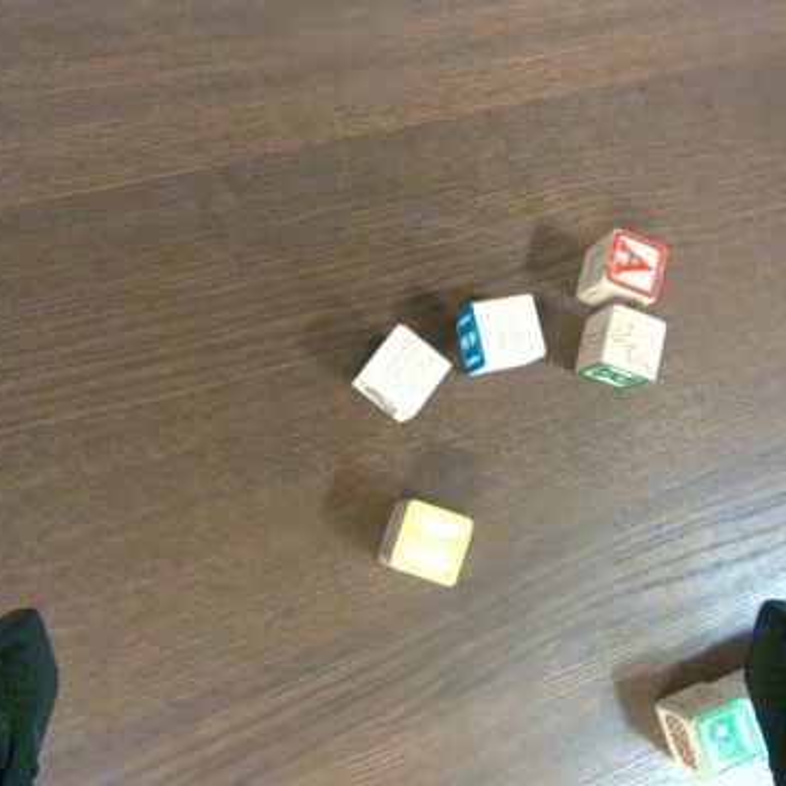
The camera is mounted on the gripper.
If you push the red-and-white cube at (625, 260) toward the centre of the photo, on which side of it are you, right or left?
right

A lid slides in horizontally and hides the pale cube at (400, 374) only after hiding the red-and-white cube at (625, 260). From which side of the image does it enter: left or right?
right

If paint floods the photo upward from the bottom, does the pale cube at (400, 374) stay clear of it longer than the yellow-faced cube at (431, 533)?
yes

